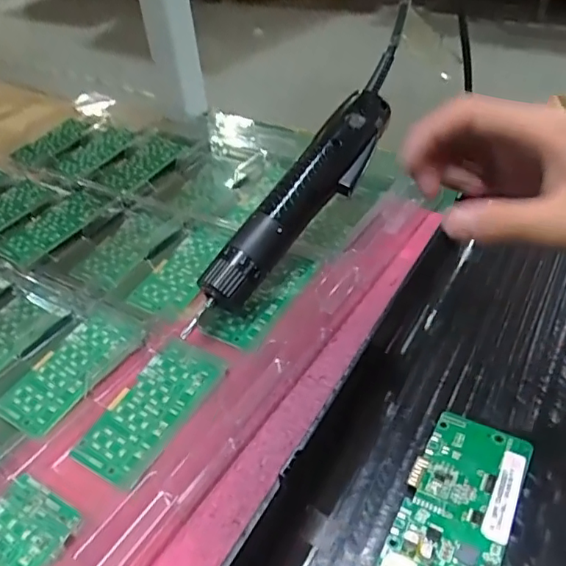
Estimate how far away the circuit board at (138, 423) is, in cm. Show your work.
Opposite edges: (199, 349), (97, 474)
True span across the view ≈ 9.5 cm
Span in pixels = √((199 − 97)² + (474 − 349)²) = 161 px
Focal length ≈ 560 px
Distance = focal length × true span / span in pixels = 560 × 9.5 / 161 = 33.0 cm
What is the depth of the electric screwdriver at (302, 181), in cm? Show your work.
Opposite edges: (380, 96), (183, 339)
True span across the view ≈ 22.0 cm
Span in pixels = √((380 − 183)² + (339 − 96)²) = 313 px
Distance = focal length × true span / span in pixels = 560 × 22.0 / 313 = 39.4 cm
